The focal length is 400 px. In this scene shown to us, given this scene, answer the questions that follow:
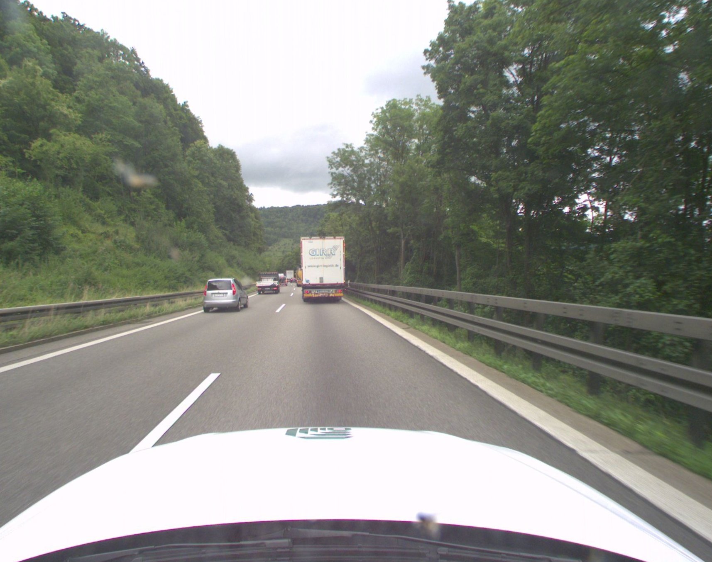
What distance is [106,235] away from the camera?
33.6 meters

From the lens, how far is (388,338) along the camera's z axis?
9.75m

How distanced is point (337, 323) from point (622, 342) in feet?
24.1

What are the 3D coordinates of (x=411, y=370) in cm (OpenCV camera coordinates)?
(83, 138, 650)

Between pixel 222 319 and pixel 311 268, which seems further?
pixel 311 268

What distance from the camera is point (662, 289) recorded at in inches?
383

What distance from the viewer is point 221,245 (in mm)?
72716

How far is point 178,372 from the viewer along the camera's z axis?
6.12 m

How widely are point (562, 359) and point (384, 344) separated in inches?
158

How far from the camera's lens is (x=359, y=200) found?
1653 inches

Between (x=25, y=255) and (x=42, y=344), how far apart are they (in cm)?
1847

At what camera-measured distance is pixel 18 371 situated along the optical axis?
6.15 metres

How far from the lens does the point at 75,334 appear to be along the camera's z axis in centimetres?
1031

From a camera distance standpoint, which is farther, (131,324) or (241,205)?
(241,205)

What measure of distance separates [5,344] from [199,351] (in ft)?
14.3

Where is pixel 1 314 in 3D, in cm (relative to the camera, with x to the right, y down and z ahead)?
(-821, 76, 848)

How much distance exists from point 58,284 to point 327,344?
18191 mm

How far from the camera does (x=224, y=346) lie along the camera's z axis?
8578 millimetres

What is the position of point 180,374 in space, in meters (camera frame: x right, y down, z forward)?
(-2.76, 1.45, 6.03)

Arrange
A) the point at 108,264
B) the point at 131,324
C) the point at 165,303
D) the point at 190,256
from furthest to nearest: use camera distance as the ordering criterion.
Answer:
the point at 190,256, the point at 108,264, the point at 165,303, the point at 131,324

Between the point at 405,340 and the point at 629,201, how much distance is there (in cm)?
596

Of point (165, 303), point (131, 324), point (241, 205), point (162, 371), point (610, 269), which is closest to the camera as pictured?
point (162, 371)

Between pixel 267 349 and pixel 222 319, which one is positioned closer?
pixel 267 349
